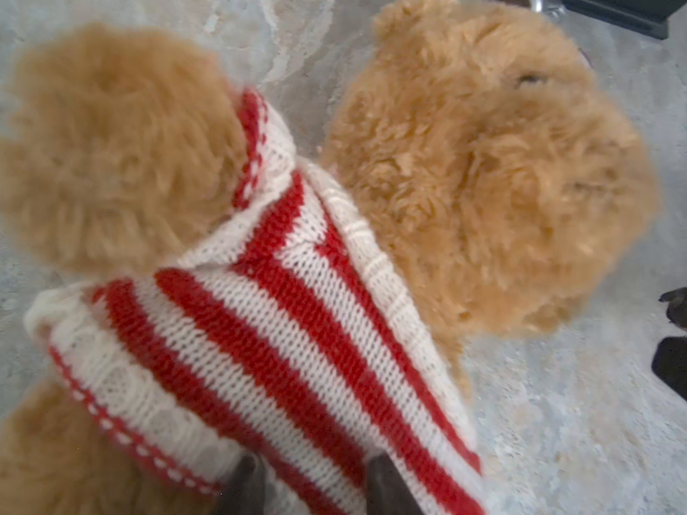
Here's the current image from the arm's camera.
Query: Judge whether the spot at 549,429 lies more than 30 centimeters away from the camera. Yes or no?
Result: No.
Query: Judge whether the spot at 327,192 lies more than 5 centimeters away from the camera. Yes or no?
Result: Yes.
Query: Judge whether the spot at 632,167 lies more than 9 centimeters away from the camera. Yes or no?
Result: Yes.
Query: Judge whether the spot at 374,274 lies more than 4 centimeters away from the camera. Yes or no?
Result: Yes.
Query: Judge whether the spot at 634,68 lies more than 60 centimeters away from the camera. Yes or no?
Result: No.
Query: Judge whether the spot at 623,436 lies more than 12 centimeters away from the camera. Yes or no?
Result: Yes.
